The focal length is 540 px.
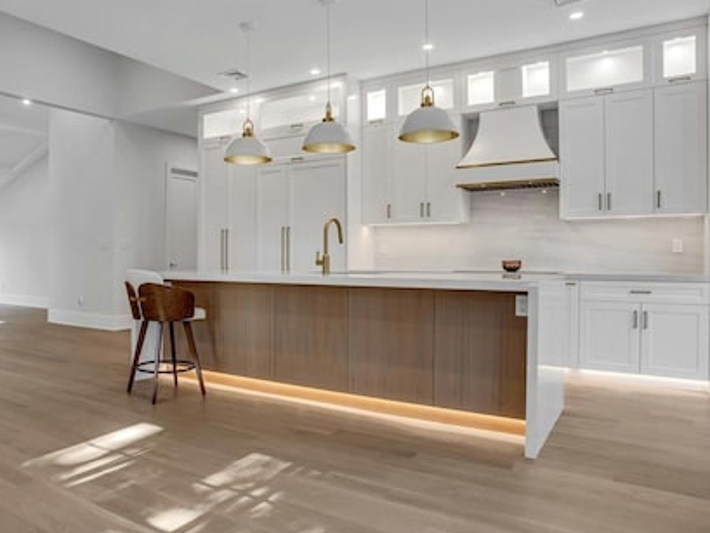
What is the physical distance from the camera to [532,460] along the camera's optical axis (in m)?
2.94

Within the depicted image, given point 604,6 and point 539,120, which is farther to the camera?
point 539,120

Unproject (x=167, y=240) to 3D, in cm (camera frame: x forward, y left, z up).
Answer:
(804, 292, 41)

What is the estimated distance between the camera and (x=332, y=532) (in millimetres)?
2072

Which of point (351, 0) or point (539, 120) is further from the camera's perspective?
point (539, 120)

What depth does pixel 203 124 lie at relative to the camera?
22.3 ft

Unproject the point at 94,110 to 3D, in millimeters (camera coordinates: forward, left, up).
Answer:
(6832, 3515, 2112)

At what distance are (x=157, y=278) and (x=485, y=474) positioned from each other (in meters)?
2.68

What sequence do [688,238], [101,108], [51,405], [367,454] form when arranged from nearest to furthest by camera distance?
[367,454] → [51,405] → [688,238] → [101,108]

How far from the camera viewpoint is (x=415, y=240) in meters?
6.14

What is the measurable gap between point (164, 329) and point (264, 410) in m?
1.33

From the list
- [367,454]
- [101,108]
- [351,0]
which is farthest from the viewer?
[101,108]

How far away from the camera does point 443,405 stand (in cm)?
334

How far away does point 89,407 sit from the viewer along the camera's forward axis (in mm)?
3519

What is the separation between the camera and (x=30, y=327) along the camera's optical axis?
7.07 metres

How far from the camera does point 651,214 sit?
194 inches

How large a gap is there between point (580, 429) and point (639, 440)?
0.30 meters

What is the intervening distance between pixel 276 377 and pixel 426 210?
8.66 ft

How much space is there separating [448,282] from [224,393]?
1941 mm

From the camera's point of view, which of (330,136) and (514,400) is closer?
(514,400)

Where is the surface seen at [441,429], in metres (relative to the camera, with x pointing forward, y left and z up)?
(3.36, -0.50, -0.98)

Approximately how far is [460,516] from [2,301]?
11298 millimetres

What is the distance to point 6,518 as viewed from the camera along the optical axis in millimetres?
1991
